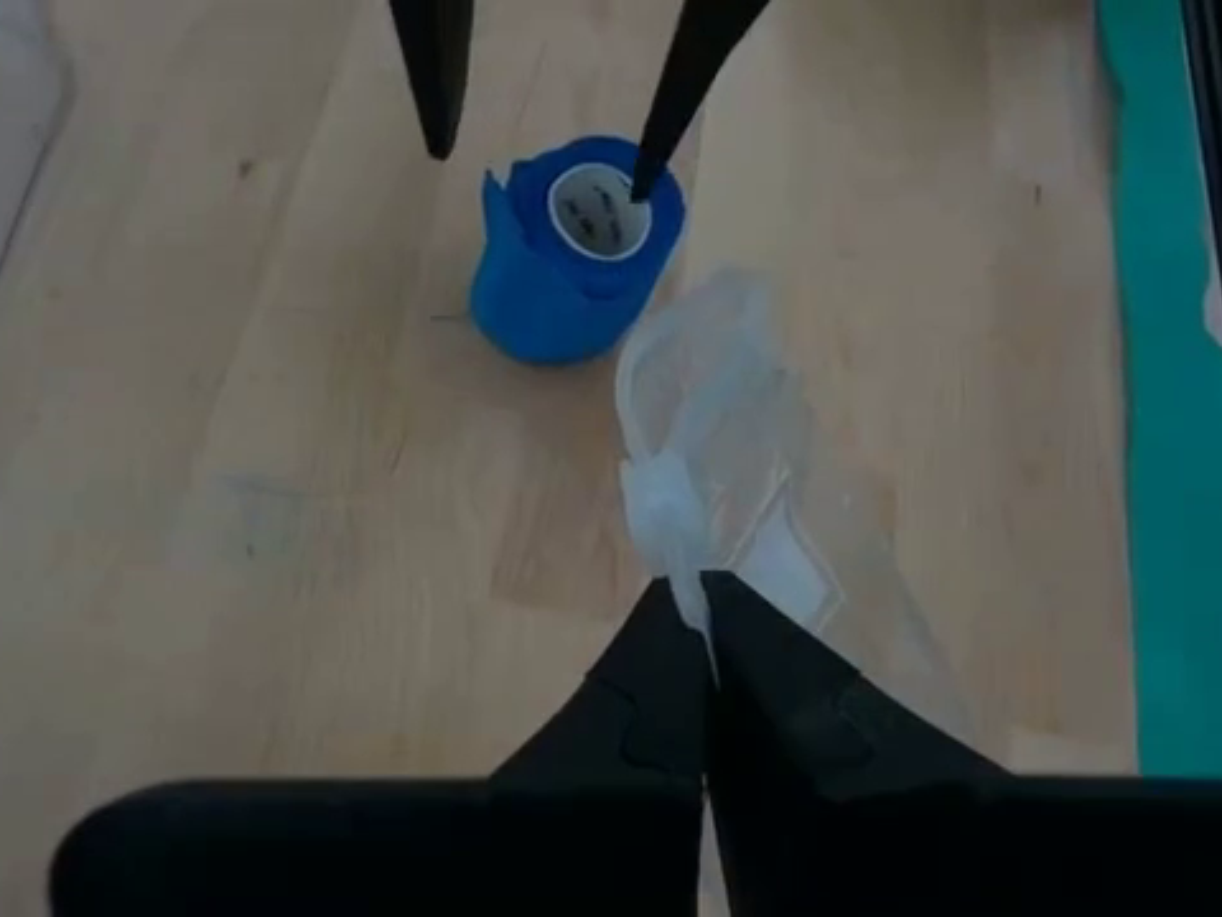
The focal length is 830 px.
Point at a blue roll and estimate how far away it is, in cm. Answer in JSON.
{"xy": [576, 253], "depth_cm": 22.1}
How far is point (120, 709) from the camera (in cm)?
20.9
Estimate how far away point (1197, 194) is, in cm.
37.3
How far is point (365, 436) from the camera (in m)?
0.247
